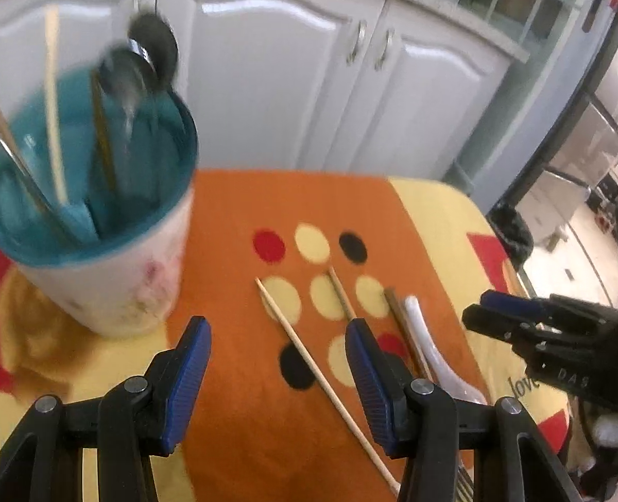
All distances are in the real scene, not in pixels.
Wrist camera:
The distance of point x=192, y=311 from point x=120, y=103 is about 15.1cm.
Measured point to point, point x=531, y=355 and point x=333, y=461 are 14.2cm apart.
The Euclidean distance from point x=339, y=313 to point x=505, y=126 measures 88.1cm.
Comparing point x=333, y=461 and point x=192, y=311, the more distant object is point x=192, y=311.
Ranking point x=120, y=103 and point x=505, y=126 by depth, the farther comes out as point x=505, y=126.
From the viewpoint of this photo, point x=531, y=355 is 14.6cm away.
